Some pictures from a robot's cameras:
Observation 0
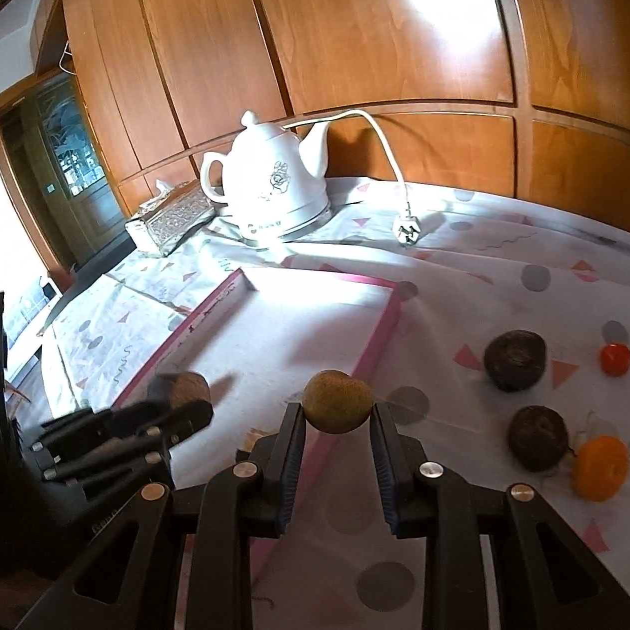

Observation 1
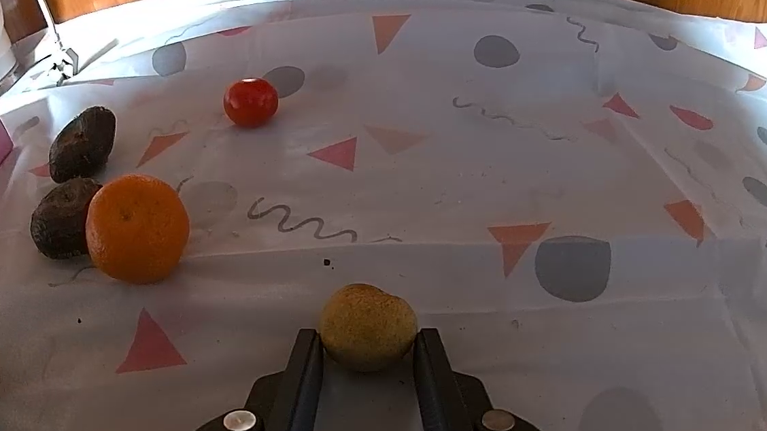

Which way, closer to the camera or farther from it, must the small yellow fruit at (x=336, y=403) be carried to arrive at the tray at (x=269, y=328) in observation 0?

farther

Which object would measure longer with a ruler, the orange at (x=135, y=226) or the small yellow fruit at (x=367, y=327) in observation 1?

orange

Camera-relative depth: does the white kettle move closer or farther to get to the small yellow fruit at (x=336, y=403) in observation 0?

closer

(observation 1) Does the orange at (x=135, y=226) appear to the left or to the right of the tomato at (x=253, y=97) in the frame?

left

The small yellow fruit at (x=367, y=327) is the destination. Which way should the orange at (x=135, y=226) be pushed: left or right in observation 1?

right

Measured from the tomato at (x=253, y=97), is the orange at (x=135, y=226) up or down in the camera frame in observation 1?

down

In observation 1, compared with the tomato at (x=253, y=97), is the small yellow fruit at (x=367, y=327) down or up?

down

